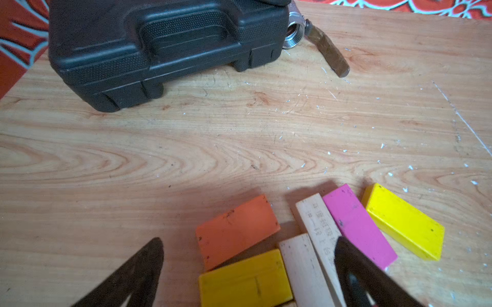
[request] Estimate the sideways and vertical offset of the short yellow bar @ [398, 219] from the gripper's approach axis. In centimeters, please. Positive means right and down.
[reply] (12.5, 2.7)
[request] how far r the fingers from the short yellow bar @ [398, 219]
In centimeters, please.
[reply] 13.4
